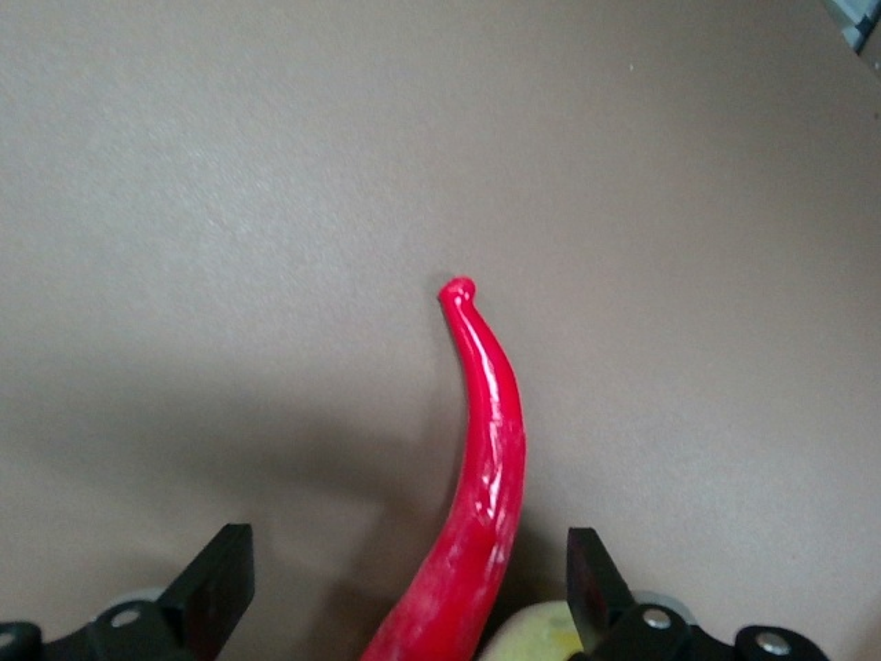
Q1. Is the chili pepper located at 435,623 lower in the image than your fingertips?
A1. Yes.

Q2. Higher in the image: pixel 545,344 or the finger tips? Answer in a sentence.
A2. In the image, pixel 545,344 appears higher than the finger tips.

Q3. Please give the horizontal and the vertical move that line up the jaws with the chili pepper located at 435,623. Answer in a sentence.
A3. Lining the jaws up with the chili pepper located at 435,623 requires a translation of 0.8 centimetres right and 2.2 centimetres down.

